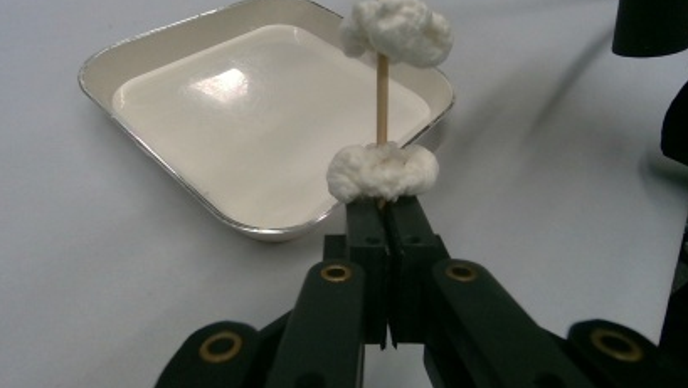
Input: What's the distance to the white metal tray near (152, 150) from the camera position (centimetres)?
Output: roughly 14.6 centimetres
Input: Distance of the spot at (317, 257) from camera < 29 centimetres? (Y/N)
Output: Y
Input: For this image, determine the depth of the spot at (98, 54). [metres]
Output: roughly 0.179 metres
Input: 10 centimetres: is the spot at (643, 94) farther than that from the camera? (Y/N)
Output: Y
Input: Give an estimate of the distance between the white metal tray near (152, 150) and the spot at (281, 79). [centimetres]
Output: roughly 9.4 centimetres
